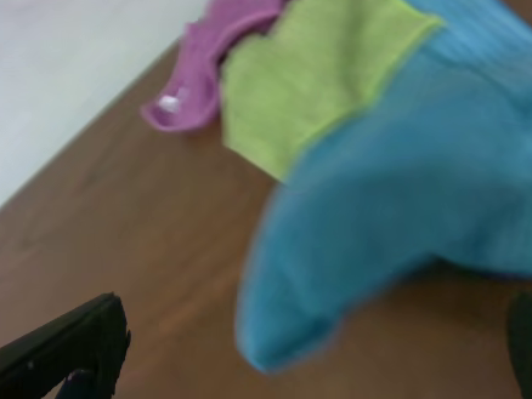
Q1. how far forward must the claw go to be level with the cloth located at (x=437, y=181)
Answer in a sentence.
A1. Counting only the direction the gripper points, the cloth located at (x=437, y=181) is ahead of the jaw tips by 10.8 cm.

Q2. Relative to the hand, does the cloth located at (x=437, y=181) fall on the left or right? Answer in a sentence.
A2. The cloth located at (x=437, y=181) is positioned to the gripper's right.

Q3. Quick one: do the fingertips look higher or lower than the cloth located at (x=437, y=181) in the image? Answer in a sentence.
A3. In the image, the fingertips appear lower than the cloth located at (x=437, y=181).

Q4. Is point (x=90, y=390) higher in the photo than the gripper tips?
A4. No.

